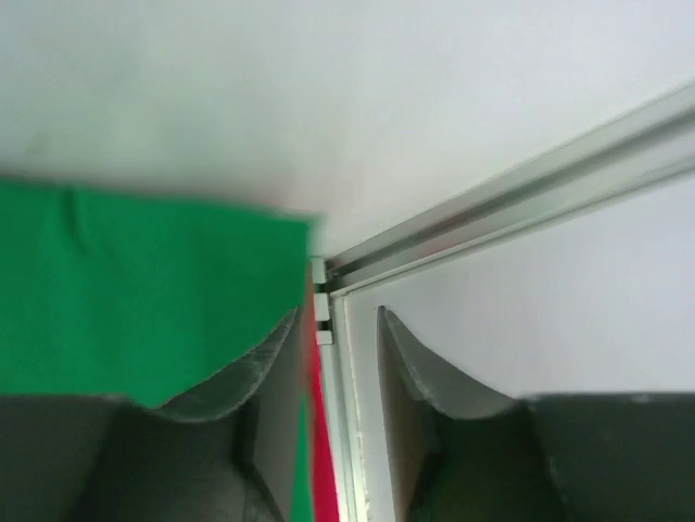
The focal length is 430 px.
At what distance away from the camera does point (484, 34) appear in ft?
0.428

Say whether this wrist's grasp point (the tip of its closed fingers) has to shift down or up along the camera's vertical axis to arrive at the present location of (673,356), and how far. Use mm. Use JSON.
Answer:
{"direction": "down", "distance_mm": 20}

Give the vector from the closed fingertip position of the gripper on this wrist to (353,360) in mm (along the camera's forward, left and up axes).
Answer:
(210, -9, -62)

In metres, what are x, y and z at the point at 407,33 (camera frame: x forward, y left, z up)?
(0.127, -0.019, 0.069)

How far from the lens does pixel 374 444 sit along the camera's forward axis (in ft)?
1.095

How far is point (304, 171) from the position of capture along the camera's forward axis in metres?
0.205

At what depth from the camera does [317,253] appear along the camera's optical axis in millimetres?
342

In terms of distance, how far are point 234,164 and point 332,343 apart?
0.201 metres

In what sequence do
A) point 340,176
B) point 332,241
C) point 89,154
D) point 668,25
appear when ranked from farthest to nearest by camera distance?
point 332,241
point 340,176
point 89,154
point 668,25

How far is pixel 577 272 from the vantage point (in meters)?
0.218

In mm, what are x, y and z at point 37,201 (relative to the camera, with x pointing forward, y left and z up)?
(182, 133, 26)

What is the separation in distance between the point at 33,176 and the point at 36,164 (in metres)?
0.012

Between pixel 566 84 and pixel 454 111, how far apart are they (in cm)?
4.2

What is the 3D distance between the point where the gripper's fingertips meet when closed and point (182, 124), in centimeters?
9.3

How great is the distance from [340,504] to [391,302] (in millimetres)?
154

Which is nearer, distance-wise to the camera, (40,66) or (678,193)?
(40,66)

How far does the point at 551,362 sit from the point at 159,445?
22.0 centimetres

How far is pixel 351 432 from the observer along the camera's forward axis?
0.337m

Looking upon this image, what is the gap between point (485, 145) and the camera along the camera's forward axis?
7.92 inches

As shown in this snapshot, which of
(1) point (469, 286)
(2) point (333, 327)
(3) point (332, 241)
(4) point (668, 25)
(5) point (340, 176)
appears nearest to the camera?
(4) point (668, 25)

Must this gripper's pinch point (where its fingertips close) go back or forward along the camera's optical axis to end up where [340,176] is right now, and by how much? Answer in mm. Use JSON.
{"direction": "forward", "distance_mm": 67}

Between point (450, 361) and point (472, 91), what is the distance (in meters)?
0.109

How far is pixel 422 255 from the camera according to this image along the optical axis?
0.954 ft

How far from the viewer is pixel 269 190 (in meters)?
0.221

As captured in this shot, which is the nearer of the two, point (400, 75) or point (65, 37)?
point (65, 37)

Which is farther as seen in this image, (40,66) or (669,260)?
(669,260)

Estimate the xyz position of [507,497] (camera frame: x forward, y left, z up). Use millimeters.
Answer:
(62, -24, -35)
